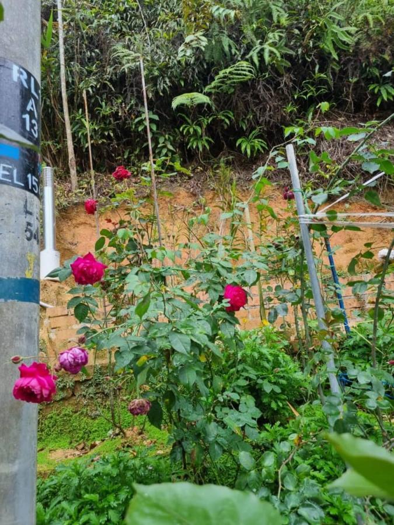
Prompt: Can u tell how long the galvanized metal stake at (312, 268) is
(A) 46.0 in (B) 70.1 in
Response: (A) 46.0 in

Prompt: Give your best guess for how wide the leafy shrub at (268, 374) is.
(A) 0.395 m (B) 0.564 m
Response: (B) 0.564 m

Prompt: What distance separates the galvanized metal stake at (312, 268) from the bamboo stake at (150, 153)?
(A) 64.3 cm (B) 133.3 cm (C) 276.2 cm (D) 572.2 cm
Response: (B) 133.3 cm

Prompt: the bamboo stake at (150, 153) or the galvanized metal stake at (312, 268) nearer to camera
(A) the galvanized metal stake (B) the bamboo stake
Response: (A) the galvanized metal stake

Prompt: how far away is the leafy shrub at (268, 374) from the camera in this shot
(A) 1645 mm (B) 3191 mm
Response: (B) 3191 mm

